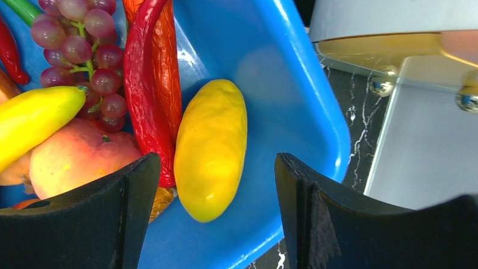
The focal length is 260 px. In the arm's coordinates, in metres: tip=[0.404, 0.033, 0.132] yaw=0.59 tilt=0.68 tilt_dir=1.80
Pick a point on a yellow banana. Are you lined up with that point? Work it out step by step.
Yellow banana: at (17, 125)
Going straight down, the gripper lands at: (204, 140)
Gap right in the picture: about -0.113 m
Gap up in the picture: about 0.014 m
Picture right, in the arm's axes = (cos(yaw), sin(yaw)) = (cos(0.59), sin(0.59)) = (0.831, 0.556)
Picture up, in the arm's axes = (-sin(yaw), cos(yaw)) = (-0.556, 0.831)
Move = gap right * picture right + gap up * picture up = -0.113 * (0.831, 0.556) + 0.014 * (-0.556, 0.831) = (-0.102, -0.051) m
New position = tip + move = (0.404, 0.033) + (-0.102, -0.051) = (0.302, -0.018) m
Distance to move = sqrt((-0.102)^2 + (-0.051)^2) = 0.114 m
Lined up (within 0.02 m)? 0.114 >= 0.02, so no
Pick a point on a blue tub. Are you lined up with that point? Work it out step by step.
Blue tub: at (244, 44)
Going straight down, the gripper lands at: (204, 140)
Gap right in the picture: about 0.028 m
Gap up in the picture: about 0.063 m
Picture right, in the arm's axes = (cos(yaw), sin(yaw)) = (cos(0.59), sin(0.59)) = (0.831, 0.556)
Picture up, in the arm's axes = (-sin(yaw), cos(yaw)) = (-0.556, 0.831)
Move = gap right * picture right + gap up * picture up = 0.028 * (0.831, 0.556) + 0.063 * (-0.556, 0.831) = (-0.012, 0.068) m
New position = tip + move = (0.404, 0.033) + (-0.012, 0.068) = (0.392, 0.101) m
Distance to move = sqrt((-0.012)^2 + 0.068^2) = 0.069 m
Lined up (within 0.02 m)? 0.069 >= 0.02, so no
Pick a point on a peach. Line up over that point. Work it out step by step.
Peach: at (82, 154)
Going straight down, the gripper lands at: (204, 140)
Gap right in the picture: about -0.080 m
Gap up in the picture: about -0.008 m
Picture right, in the arm's axes = (cos(yaw), sin(yaw)) = (cos(0.59), sin(0.59)) = (0.831, 0.556)
Picture up, in the arm's axes = (-sin(yaw), cos(yaw)) = (-0.556, 0.831)
Move = gap right * picture right + gap up * picture up = -0.080 * (0.831, 0.556) + (-0.008) * (-0.556, 0.831) = (-0.062, -0.051) m
New position = tip + move = (0.404, 0.033) + (-0.062, -0.051) = (0.342, -0.018) m
Distance to move = sqrt((-0.062)^2 + (-0.051)^2) = 0.080 m
Lined up before the move (within 0.02 m)? 0.080 >= 0.02, so no
